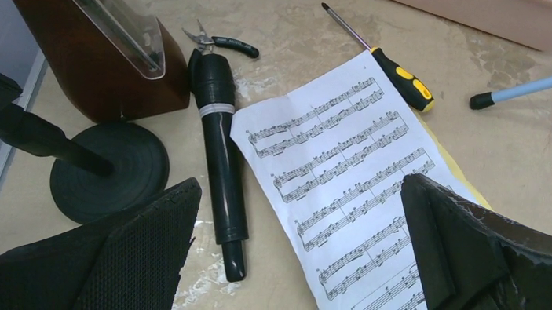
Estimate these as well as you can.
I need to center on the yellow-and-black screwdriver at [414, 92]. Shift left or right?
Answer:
right
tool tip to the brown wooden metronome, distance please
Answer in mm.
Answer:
approx. 228mm
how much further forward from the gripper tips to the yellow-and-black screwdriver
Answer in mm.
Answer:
approx. 215mm
